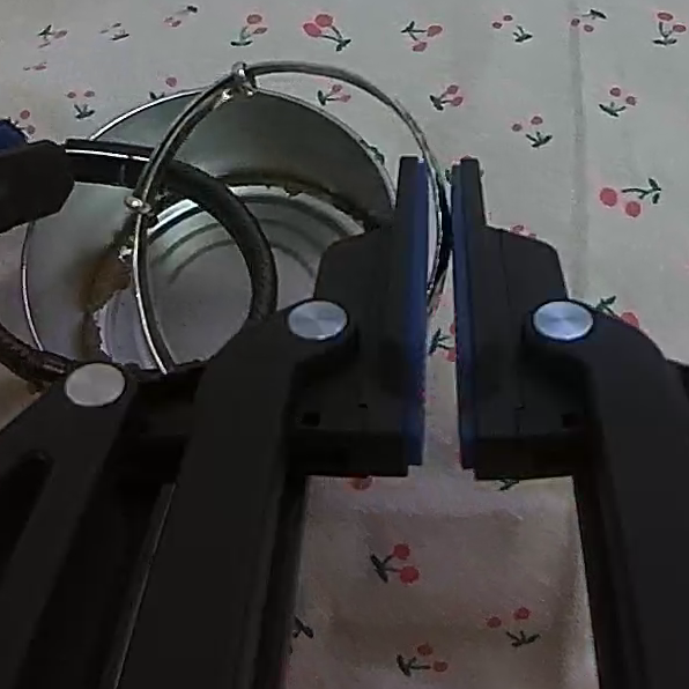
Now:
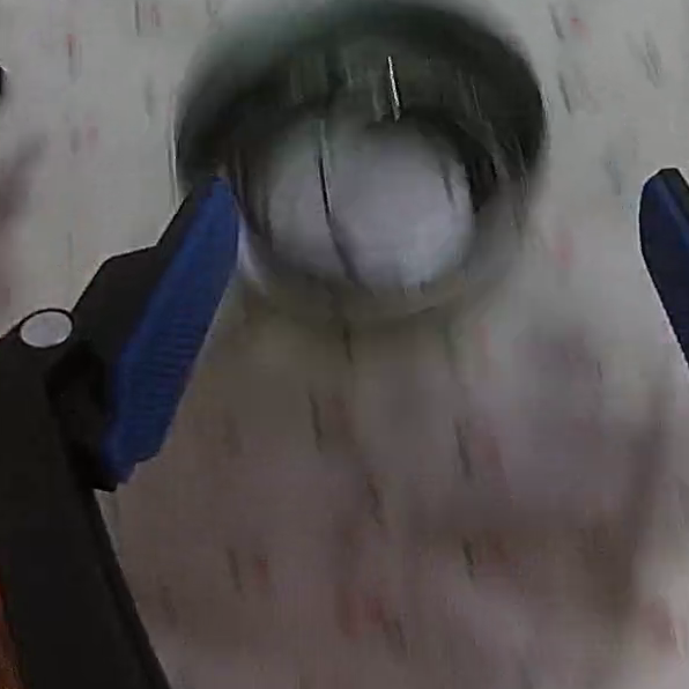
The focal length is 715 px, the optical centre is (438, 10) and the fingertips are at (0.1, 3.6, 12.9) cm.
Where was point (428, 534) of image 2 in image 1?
[353, 637]
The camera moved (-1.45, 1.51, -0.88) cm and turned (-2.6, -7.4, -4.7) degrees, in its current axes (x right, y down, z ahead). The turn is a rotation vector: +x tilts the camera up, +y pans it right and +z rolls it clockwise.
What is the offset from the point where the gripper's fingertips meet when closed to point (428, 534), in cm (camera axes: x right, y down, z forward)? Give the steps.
Match in image 1: (353, 637)
Lens distortion: too large to triangulate
Depth by eye ~ 13.8 cm
Right of the camera ~ -0.2 cm
Down from the camera ~ 12.6 cm
From the fingertips = (right, down, depth) - fingertips = (-0.2, 12.6, 13.8) - (0.1, 3.6, 12.9) = (-0.3, 9.0, 0.9) cm
Would the fingertips close on that exact spot? no
